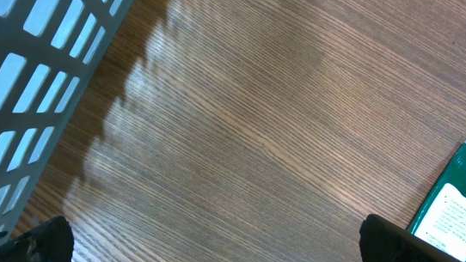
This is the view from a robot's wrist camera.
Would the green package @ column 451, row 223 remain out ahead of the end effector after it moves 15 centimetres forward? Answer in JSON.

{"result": false}

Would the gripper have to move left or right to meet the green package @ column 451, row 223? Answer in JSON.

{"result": "right"}

